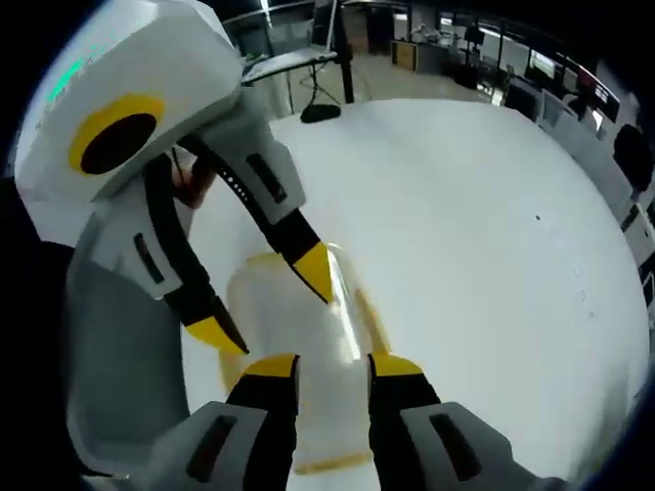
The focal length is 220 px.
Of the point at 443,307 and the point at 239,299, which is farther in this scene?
the point at 239,299

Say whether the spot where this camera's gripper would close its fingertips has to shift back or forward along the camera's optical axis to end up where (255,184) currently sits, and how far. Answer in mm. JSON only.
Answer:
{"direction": "back", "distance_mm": 40}

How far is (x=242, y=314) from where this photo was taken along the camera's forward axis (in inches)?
9.25

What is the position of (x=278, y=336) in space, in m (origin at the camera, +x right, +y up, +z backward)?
(-0.056, -0.091, -0.218)

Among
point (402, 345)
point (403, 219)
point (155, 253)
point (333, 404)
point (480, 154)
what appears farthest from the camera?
point (480, 154)

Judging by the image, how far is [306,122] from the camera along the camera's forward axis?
458mm

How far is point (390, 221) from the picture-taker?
0.913 feet

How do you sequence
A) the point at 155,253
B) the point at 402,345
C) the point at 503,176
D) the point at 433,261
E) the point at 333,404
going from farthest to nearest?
the point at 503,176 > the point at 433,261 > the point at 402,345 > the point at 333,404 > the point at 155,253

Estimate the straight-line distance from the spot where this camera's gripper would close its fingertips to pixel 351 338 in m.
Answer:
0.089

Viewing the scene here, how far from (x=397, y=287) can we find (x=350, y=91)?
77.6cm

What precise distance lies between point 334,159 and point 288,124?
22.6cm

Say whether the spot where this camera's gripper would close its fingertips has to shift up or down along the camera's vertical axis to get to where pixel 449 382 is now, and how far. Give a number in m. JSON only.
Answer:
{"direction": "down", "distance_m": 0.078}

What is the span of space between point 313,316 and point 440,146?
1.303 feet

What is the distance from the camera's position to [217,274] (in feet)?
0.878

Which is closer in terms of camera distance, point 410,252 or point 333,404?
point 333,404

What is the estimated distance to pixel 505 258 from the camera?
0.228 m

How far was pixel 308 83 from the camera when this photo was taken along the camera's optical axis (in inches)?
28.83

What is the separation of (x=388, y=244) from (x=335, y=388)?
175 mm

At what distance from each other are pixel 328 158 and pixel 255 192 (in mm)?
314

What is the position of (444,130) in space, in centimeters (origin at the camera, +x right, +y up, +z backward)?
(26.7, 28.7, -40.0)

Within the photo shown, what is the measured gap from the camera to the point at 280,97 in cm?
79.1

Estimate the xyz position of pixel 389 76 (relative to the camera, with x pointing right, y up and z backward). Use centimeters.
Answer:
(103.0, 311.3, -278.6)

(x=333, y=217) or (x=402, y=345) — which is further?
(x=333, y=217)

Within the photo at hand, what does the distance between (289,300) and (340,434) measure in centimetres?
15.9

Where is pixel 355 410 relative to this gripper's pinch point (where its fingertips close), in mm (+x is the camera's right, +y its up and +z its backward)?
(13, -99, -42)

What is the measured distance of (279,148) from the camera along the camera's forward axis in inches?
3.40

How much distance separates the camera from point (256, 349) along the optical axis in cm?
21.2
